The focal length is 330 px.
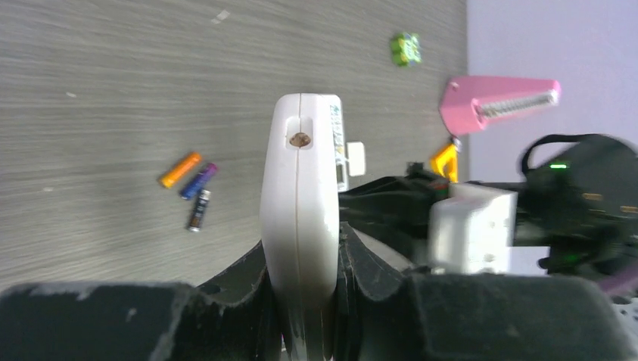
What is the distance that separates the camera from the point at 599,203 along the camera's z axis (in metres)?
0.20

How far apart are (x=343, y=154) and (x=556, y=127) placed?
57.9cm

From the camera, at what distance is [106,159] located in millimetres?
264

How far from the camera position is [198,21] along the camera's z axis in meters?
0.32

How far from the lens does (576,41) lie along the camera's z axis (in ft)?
2.25

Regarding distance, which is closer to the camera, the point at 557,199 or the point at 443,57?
the point at 557,199

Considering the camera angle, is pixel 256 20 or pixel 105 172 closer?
pixel 105 172

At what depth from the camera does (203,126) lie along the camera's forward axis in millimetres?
323

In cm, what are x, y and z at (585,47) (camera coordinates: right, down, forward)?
(55.8, -27.9, 67.8)

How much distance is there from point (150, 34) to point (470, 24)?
0.80 m

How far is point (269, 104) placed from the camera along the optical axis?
1.245 feet

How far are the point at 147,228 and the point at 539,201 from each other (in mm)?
316

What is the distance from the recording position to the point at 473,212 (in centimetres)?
17.9

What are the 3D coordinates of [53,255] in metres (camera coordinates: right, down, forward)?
(-0.199, 0.056, 0.241)

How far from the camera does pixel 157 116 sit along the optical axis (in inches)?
11.50

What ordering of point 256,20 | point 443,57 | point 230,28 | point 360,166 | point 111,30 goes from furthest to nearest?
point 443,57
point 360,166
point 256,20
point 230,28
point 111,30

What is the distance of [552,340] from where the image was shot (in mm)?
31

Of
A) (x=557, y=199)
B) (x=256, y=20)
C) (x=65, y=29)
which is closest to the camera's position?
(x=557, y=199)

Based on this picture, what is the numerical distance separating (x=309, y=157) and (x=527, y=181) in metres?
0.23

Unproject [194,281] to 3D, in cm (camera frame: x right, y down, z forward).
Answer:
(-12.3, 9.9, 32.0)

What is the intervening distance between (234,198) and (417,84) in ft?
1.45

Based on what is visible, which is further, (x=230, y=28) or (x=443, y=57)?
(x=443, y=57)

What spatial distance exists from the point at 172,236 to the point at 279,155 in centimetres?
27.1
